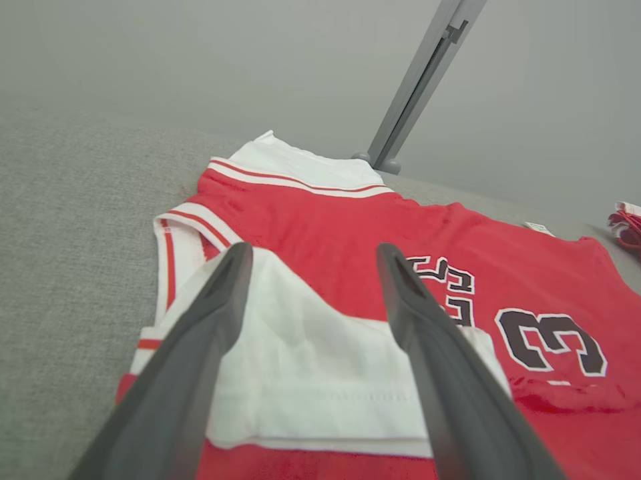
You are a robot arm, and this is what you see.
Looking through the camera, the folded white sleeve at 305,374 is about 14.4 centimetres away.
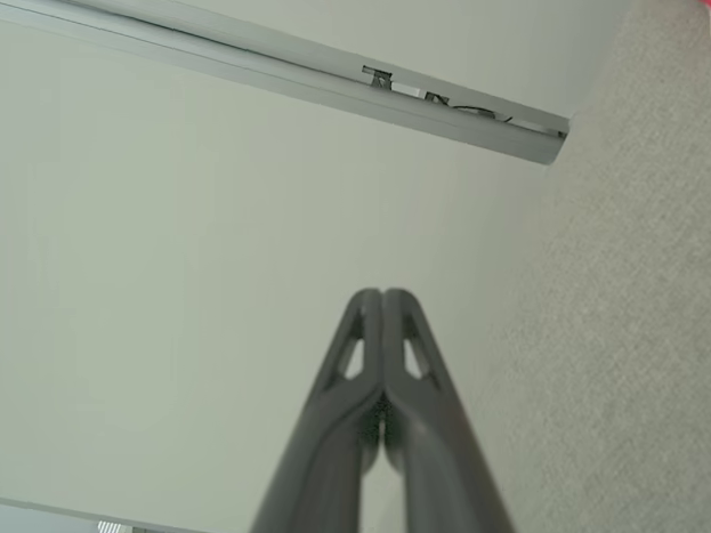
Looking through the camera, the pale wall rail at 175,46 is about 65.9 centimetres away.
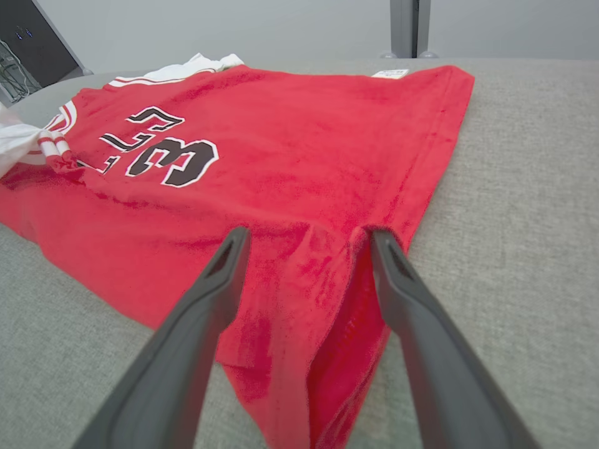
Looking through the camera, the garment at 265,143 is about 21.3 centimetres away.
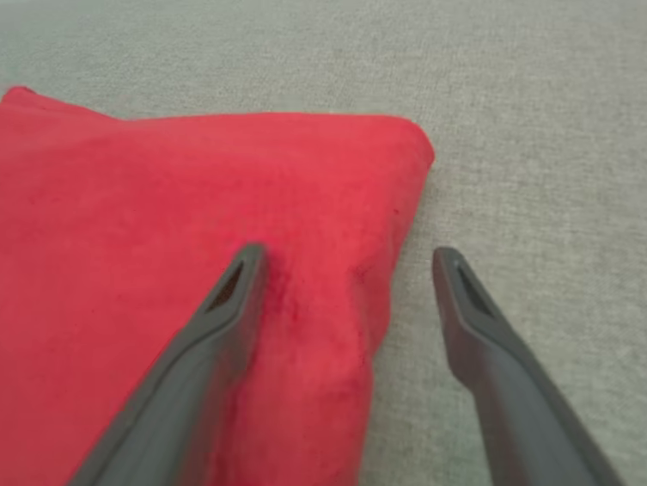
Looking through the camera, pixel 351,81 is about 20.0 centimetres away.
